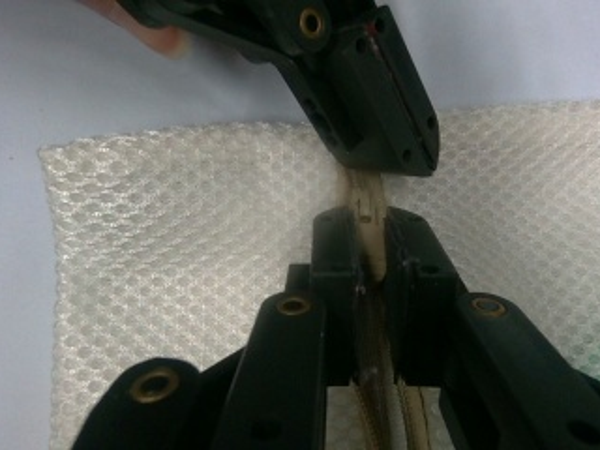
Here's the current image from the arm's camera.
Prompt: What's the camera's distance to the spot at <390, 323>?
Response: Looks like 8.2 cm.

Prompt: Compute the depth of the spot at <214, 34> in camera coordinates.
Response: Its depth is about 8.5 cm.

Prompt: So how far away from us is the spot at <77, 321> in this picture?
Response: The spot at <77, 321> sits about 11.4 cm away.

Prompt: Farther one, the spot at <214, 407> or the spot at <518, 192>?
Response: the spot at <518, 192>

